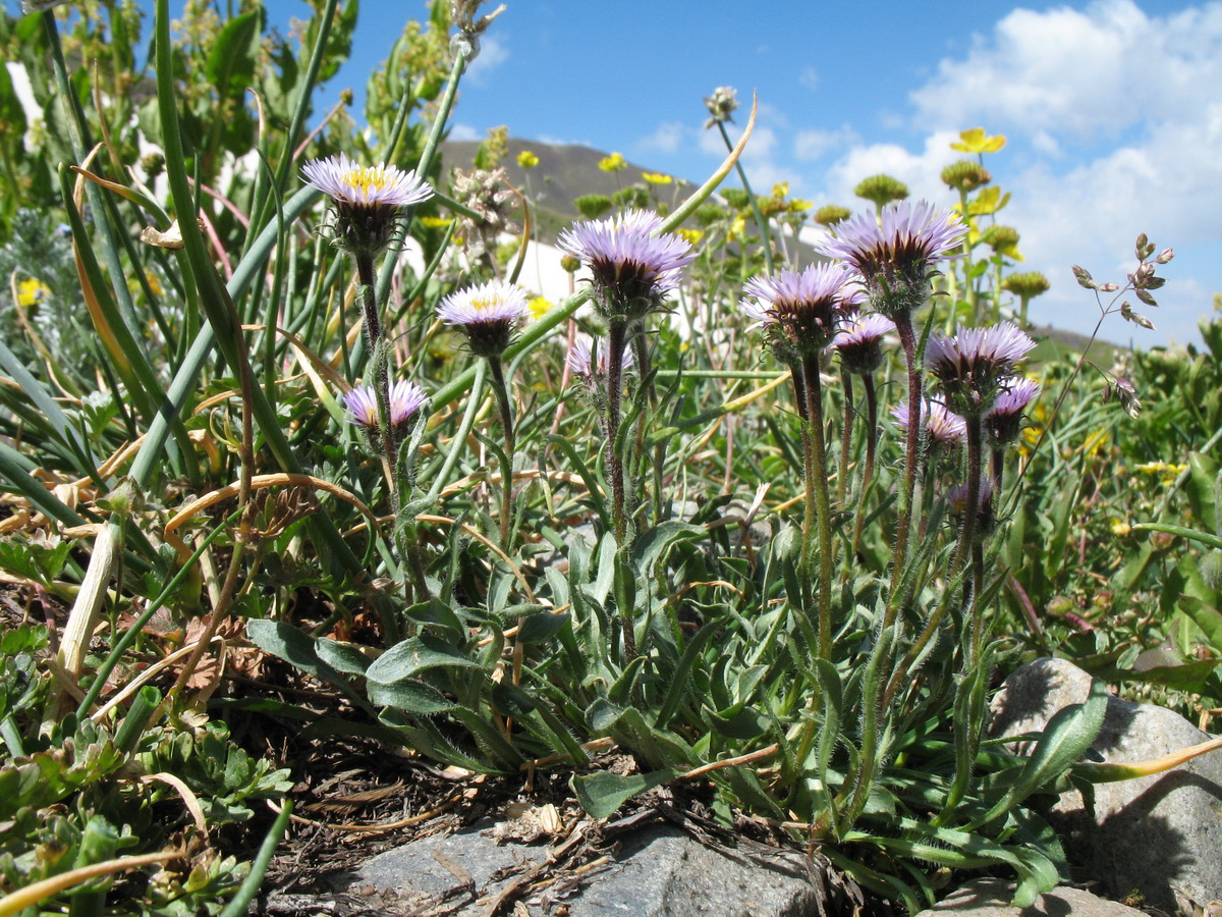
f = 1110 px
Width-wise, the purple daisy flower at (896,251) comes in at 2.6 cm.
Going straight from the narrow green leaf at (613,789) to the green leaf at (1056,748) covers 10.4 cm.
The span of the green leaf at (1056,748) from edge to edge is 1.0 cm.
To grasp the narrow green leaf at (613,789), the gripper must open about 0.9 cm.
